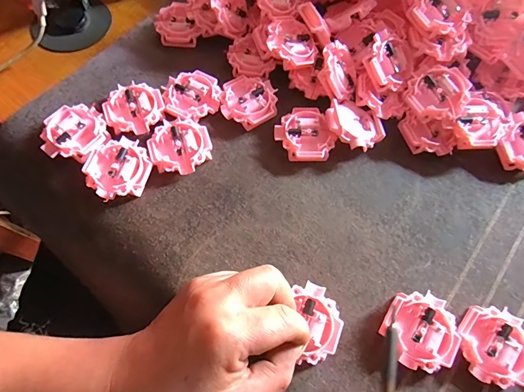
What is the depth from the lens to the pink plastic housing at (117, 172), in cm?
29.2
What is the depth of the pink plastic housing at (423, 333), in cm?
25.4
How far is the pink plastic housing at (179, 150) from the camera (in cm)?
30.4
